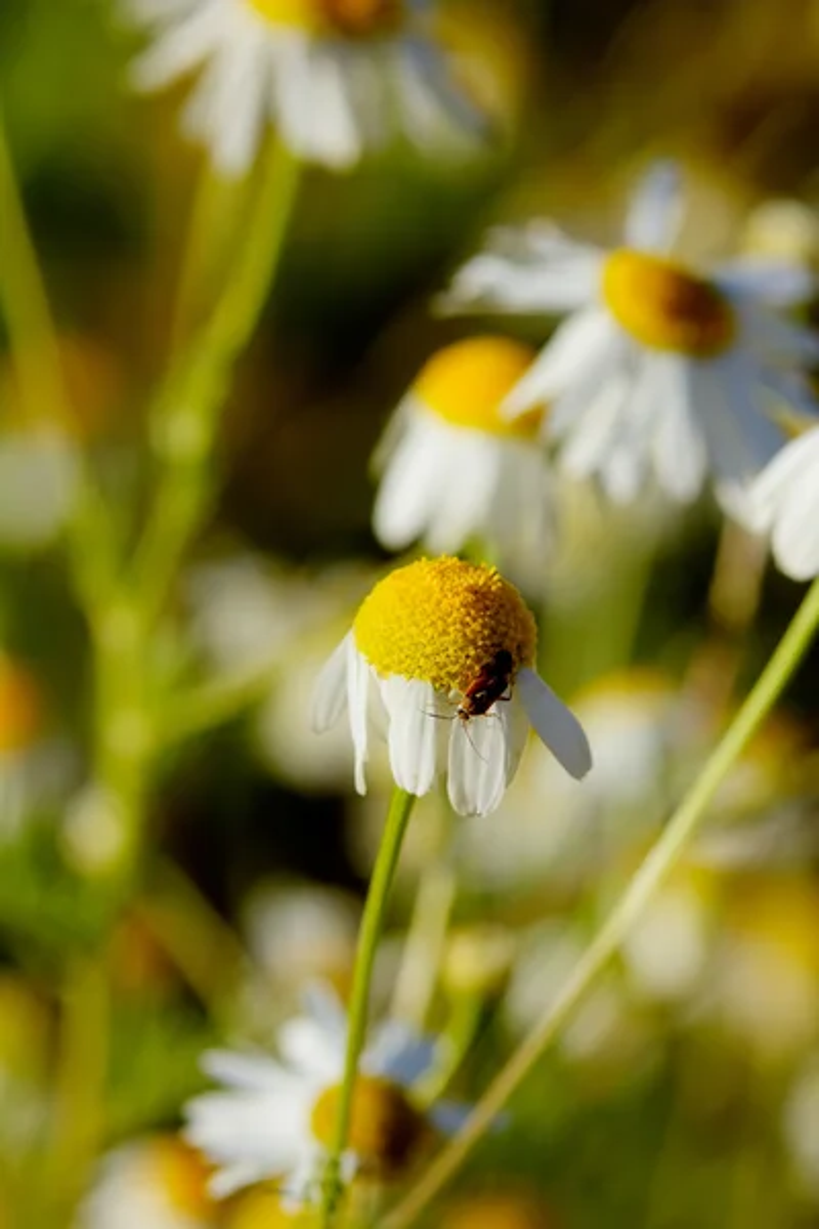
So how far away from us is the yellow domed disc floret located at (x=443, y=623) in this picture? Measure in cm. 11.8 centimeters
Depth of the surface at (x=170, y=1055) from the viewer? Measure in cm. 20.4 centimeters
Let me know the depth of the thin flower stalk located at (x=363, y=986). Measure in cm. 12.1 centimeters
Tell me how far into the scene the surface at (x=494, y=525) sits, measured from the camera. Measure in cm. 16.9 centimeters
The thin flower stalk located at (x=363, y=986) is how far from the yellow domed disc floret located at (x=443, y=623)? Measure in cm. 1.7 centimeters
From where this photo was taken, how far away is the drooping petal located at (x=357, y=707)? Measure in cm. 12.2 centimeters
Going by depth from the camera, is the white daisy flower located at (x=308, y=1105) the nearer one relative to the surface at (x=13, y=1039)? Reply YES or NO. YES
